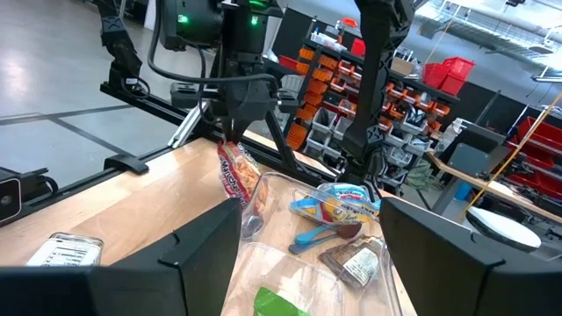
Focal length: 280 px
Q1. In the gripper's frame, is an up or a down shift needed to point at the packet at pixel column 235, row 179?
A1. Down.

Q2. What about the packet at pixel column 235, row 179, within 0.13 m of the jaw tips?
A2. No.

